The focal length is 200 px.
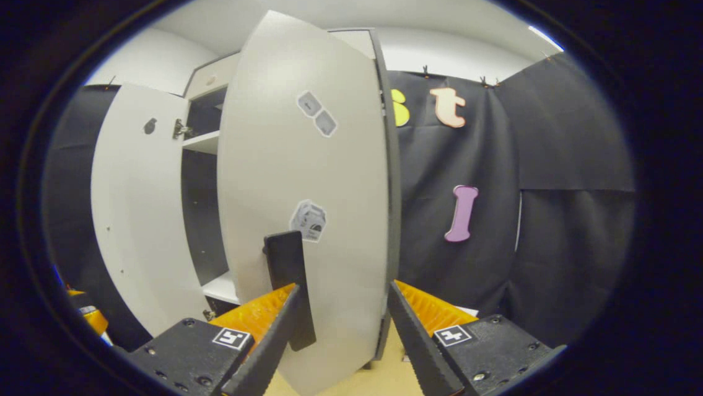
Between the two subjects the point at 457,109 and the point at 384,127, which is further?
the point at 457,109

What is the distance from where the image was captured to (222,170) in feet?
0.618

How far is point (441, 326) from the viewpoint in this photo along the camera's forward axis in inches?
3.12

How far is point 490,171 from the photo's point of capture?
31.01 inches

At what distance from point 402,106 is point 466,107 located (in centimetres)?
36.4

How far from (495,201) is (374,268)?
839 mm

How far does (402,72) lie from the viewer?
2.801ft

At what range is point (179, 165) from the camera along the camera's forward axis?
0.348m

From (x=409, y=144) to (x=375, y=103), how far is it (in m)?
0.593

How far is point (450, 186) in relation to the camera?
822 mm

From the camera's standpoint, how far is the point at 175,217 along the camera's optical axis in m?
0.332

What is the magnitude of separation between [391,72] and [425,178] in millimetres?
687

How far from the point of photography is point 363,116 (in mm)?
291

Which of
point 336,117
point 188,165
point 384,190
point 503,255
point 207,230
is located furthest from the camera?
point 503,255

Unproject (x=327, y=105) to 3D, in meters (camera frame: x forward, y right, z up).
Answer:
(0.261, -0.032, 0.156)

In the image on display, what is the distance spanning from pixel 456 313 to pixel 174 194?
562 millimetres

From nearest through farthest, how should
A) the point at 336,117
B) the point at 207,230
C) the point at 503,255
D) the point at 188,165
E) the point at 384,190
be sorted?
the point at 336,117
the point at 384,190
the point at 188,165
the point at 207,230
the point at 503,255

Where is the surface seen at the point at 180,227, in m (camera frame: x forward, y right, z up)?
(0.346, -0.424, -0.075)

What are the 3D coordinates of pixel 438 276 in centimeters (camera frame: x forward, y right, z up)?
(83.5, 44.2, -43.3)

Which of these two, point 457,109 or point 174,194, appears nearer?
point 174,194

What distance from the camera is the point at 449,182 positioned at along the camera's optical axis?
82.3 cm

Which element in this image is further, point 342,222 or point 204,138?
point 204,138

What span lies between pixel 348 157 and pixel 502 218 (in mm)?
931
